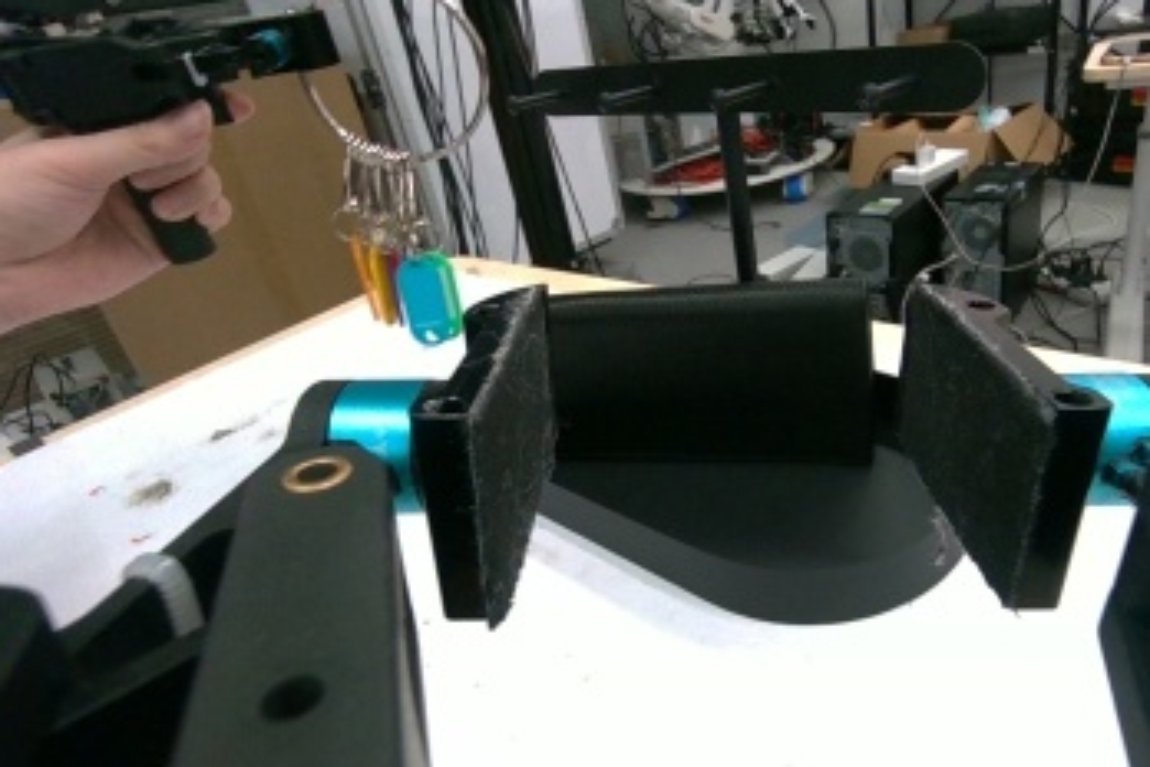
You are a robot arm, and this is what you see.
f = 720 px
Does the blue tag at [427, 295] have a width larger than 3.9 centimetres?

No

What is the longest dimension of the blue tag at [427, 295], in centimetres?

Approx. 4.7 centimetres

What depth would a depth sensor at the camera report for the blue tag at [427, 295], in centimetres?

Approx. 38.1 centimetres

